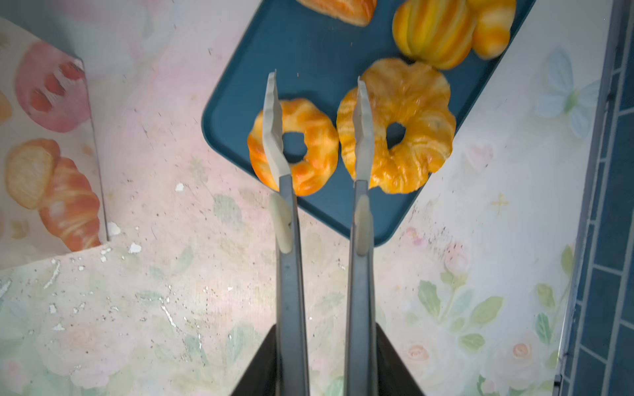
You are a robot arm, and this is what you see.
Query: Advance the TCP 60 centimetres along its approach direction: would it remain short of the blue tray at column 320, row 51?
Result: No.
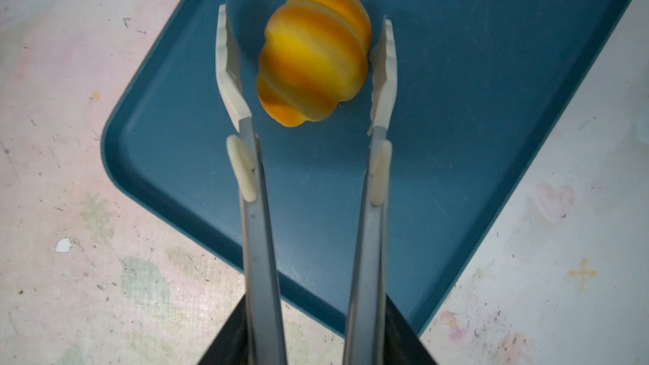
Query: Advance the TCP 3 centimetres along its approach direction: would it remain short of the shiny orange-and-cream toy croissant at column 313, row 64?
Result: Yes.
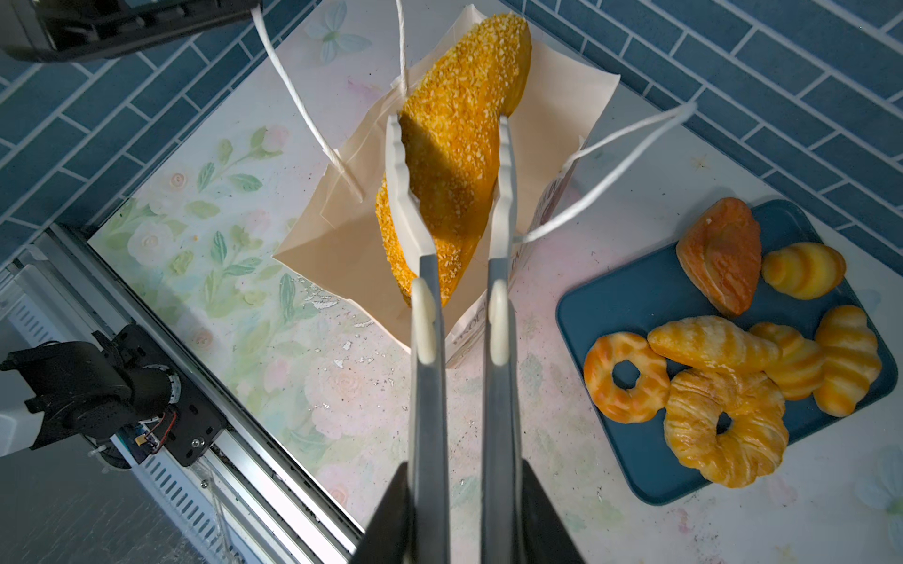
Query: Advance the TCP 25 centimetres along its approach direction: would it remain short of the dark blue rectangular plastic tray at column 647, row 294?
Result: Yes.
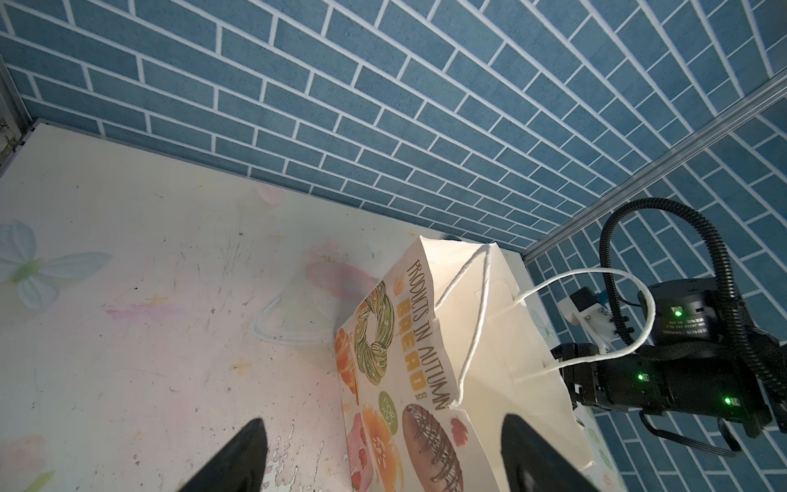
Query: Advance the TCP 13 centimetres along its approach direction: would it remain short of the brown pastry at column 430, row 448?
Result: No.
